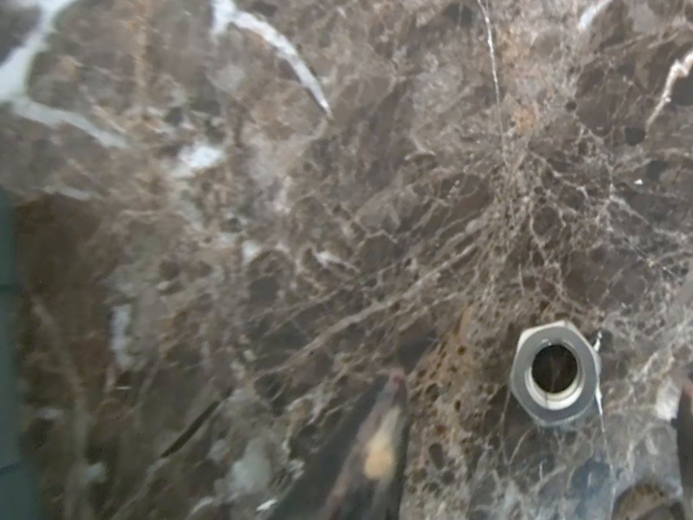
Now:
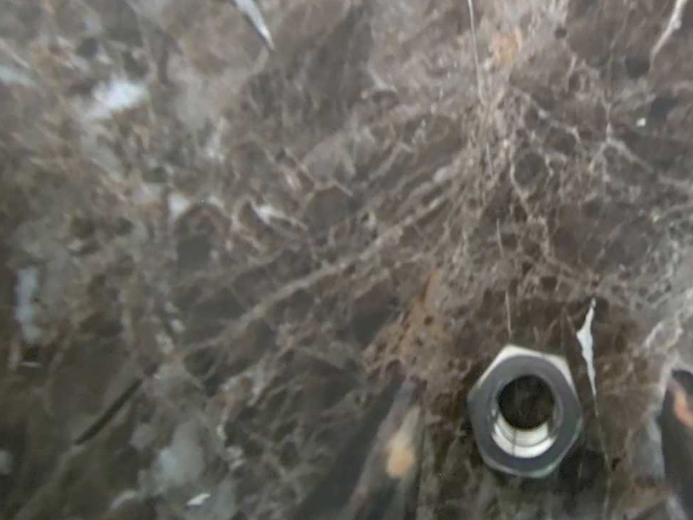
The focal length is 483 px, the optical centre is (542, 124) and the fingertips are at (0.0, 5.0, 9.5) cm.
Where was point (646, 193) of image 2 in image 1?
[643, 241]
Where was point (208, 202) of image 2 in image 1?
[276, 248]
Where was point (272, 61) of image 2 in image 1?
[330, 128]
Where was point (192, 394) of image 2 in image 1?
[261, 414]
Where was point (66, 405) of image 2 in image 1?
[154, 423]
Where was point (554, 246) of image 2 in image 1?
[566, 287]
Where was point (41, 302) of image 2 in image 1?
[133, 334]
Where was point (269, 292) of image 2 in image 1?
[327, 326]
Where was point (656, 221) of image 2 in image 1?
[651, 266]
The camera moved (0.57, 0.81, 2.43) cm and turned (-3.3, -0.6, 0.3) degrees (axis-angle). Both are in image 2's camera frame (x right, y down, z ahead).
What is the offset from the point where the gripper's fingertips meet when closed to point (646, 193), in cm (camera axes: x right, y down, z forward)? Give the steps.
In image 1: (643, 241)
Lens distortion: small, but non-square pixels can throw off triangulation
Estimated depth ≈ 11.5 cm
Right of the camera = (x - centre x) * depth / focal length = (646 - 542) * 11.5 / 483 = 2.5 cm
Down from the camera = (y - centre y) * depth / focal length = (193 - 124) * 11.5 / 483 = 1.6 cm
Offset = (right, down, depth) - fingertips = (2.5, 1.6, 11.5) - (0.0, 5.0, 9.5) = (2.5, -3.4, 2.0) cm
Would the fingertips close on that exact spot? no
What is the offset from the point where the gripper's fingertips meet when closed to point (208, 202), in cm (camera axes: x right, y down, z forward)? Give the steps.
In image 1: (276, 248)
Lens distortion: small
With the camera's turn undone = (276, 248) rotated by (3.3, 0.6, -0.3) degrees = (287, 219)
Parallax in x = 287 - 208 = 79 px
Pixels from centre = 287 - 542 = -255 px
Depth = (focal length * move right - pixels from centre * move ahead) / parallax = (483 * 0.57 - (-255) * 2.43) / 79 = (275.31 - (-619.65)) / 79 = 894.96 / 79 = 11.3 cm
Right of the camera = (x - centre x) * depth / focal length = (208 - 542) * 11.3 / 483 = -7.8 cm
Down from the camera = (y - centre y) * depth / focal length = (202 - 124) * 11.3 / 483 = 1.8 cm
Offset = (right, down, depth) - fingertips = (-7.8, 1.8, 11.3) - (0.0, 5.0, 9.5) = (-7.8, -3.2, 1.8) cm
Would the fingertips close on that exact spot? no
